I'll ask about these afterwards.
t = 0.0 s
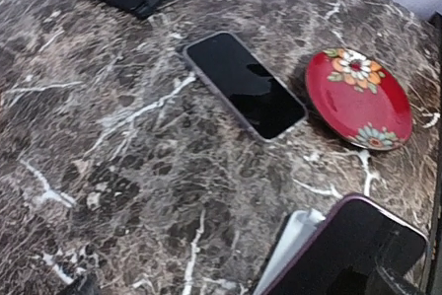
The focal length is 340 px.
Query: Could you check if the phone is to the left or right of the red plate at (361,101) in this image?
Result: left
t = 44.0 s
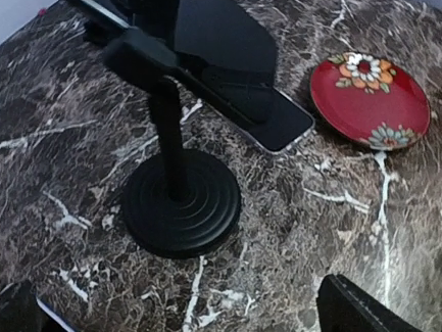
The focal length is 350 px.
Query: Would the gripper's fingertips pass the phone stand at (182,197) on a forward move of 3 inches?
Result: no
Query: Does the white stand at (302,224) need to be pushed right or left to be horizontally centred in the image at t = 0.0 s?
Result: left
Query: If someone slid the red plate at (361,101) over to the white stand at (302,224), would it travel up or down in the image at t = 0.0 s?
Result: down
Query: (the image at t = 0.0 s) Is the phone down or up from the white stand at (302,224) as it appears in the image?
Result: up
